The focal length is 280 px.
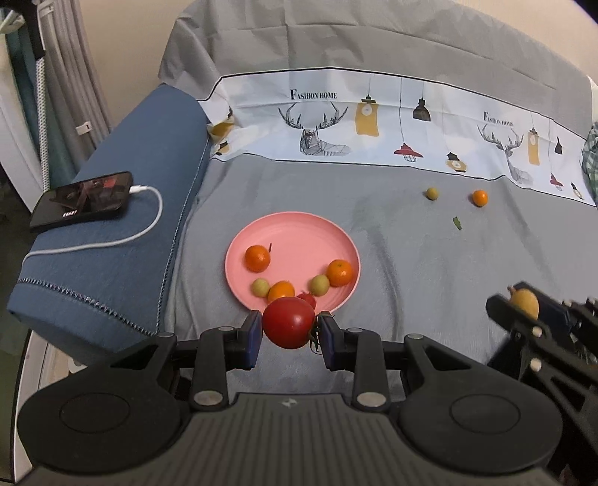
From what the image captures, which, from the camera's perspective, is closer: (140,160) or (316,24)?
(140,160)

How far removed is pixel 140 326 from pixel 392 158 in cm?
62.7

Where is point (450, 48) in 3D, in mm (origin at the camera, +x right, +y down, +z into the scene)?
(455, -577, 540)

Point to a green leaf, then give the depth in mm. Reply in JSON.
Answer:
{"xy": [456, 223], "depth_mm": 492}

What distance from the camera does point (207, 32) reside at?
1.685ft

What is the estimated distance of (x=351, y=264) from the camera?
414 millimetres

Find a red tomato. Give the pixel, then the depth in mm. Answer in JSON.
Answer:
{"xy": [288, 322], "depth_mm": 136}

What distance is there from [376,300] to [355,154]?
0.384 m

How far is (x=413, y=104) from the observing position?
65.6cm

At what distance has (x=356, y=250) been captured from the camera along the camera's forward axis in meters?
0.419

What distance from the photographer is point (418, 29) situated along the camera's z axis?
51.6 centimetres

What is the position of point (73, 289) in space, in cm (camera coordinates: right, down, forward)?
(-23.0, 4.1, 22.4)

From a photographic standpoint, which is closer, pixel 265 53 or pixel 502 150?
pixel 265 53

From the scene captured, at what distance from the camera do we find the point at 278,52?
569 mm

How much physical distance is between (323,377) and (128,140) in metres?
0.489

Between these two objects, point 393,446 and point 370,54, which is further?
point 370,54

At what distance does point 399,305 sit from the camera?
0.382 meters

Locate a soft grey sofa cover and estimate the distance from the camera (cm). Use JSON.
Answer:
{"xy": [411, 261], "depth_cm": 43.4}

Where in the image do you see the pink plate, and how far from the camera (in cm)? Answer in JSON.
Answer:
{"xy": [299, 239], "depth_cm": 45.9}

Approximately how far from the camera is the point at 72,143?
0.604 metres

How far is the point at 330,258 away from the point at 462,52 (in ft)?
2.441

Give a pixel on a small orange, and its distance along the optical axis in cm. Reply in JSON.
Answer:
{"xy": [480, 197], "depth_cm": 51.6}
